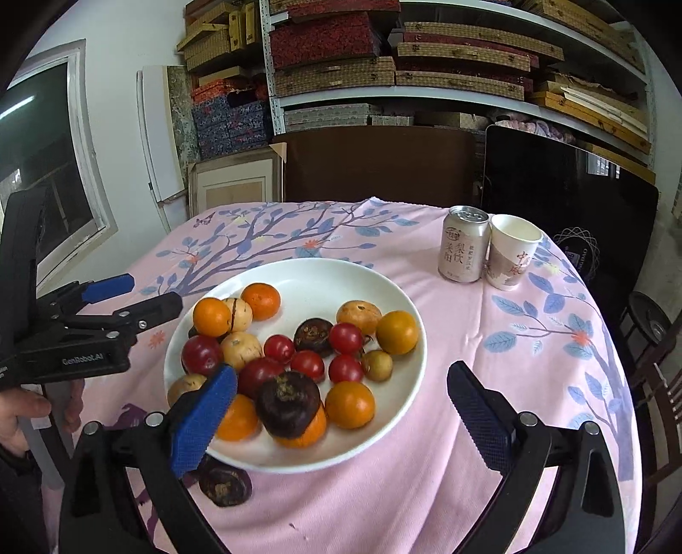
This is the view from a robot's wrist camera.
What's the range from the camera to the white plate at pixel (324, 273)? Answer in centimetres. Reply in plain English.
The white plate at pixel (324, 273) lies at roughly 32.6cm from the camera.
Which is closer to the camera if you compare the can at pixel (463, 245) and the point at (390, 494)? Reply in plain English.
Between the can at pixel (463, 245) and the point at (390, 494), the lens is nearest to the point at (390, 494).
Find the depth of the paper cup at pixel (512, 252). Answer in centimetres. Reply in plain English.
By my estimate, the paper cup at pixel (512, 252) is 26.3cm from the camera.
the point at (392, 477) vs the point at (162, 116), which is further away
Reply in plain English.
Checking the point at (392, 477) against the point at (162, 116), the farther from the camera turns out to be the point at (162, 116).
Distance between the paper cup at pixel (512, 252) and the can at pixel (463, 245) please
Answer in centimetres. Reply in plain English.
Between the paper cup at pixel (512, 252) and the can at pixel (463, 245), the distance is 6.3cm.
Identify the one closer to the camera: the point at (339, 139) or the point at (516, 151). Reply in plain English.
Of the point at (516, 151) and the point at (339, 139), the one nearer the lens is the point at (516, 151).
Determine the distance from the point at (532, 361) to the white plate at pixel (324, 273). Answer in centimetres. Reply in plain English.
In the real scene, the point at (532, 361) and the white plate at pixel (324, 273) are separated by 26.1cm, point to point.
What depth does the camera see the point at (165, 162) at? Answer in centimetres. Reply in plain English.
The camera sees the point at (165, 162) at a depth of 109.5cm.
